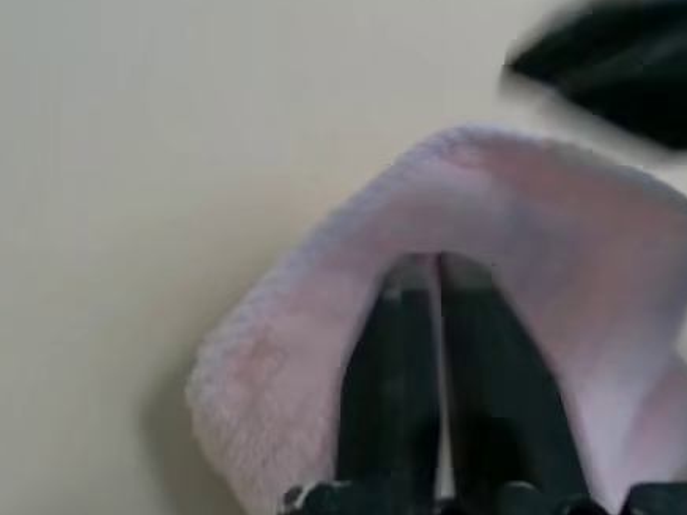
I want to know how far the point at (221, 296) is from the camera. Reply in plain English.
About 23 cm from the camera.
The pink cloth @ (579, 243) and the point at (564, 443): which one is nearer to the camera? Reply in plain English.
The point at (564, 443) is closest.
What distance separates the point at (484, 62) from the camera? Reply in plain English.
Estimated at 35 cm.
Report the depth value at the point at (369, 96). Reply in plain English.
It's about 32 cm away.
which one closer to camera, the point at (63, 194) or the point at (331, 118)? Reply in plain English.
The point at (63, 194), by the look of it.
